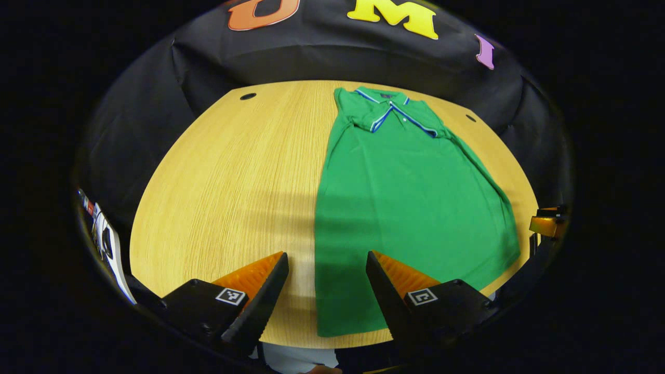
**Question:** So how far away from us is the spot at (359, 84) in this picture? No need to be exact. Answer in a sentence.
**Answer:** Measured from the camera, the spot at (359, 84) is 42cm away.

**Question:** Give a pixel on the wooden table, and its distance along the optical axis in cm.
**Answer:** (234, 171), 21cm

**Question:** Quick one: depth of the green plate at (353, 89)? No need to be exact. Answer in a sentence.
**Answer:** The camera can't see the green plate from here.

